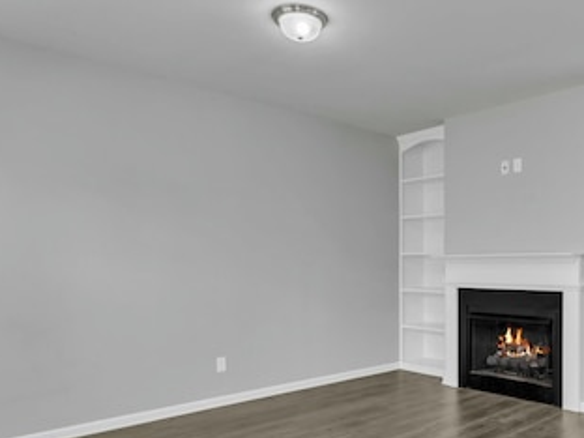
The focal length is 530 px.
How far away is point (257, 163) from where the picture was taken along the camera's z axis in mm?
5188

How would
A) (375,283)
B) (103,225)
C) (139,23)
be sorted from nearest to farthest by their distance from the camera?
(139,23) → (103,225) → (375,283)

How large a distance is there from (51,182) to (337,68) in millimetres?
2201

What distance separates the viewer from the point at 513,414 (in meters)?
3.95

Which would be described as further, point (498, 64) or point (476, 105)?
point (476, 105)

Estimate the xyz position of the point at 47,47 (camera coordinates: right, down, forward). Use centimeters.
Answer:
(-161, -114, 427)

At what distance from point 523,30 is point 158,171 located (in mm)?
2971

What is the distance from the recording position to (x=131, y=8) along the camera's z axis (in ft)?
11.6

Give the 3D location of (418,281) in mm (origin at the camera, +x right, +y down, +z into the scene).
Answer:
(1511, 746, 6146)

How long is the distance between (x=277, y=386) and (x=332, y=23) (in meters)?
3.26

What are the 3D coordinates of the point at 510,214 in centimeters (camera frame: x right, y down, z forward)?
(200, -5, 462)

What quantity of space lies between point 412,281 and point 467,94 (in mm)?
2410

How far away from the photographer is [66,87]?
172 inches

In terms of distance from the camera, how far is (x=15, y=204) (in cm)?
411

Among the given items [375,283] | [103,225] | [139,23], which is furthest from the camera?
[375,283]

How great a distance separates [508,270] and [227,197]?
2.63 meters

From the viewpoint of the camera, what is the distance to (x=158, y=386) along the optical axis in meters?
4.51

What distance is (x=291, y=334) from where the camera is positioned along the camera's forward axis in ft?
17.1

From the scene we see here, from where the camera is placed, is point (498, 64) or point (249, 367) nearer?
point (498, 64)

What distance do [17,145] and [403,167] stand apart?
3782mm

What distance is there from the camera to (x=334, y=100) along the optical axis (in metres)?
5.03

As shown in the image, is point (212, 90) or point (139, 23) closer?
point (139, 23)

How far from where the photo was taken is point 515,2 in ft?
9.73
